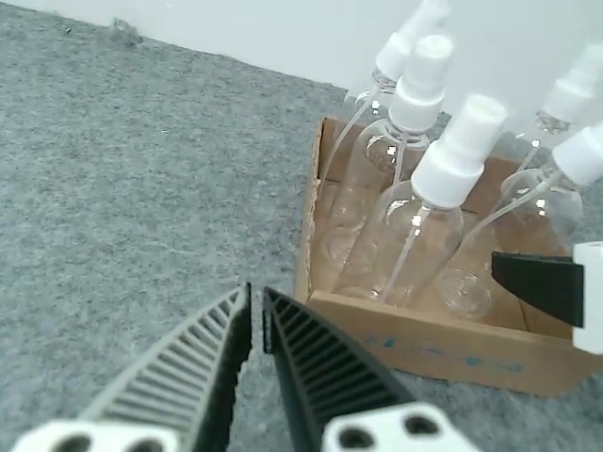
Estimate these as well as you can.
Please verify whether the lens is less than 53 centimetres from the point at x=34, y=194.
Yes.
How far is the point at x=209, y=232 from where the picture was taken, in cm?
The point at x=209, y=232 sits about 24.5 centimetres away.
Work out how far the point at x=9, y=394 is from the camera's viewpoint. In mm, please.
Somewhere near 179 millimetres.
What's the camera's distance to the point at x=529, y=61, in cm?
Depth: 42.0 centimetres.
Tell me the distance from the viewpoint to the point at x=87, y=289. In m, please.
The depth is 0.212 metres.
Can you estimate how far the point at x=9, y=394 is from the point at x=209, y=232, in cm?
Estimated: 11.8 centimetres.
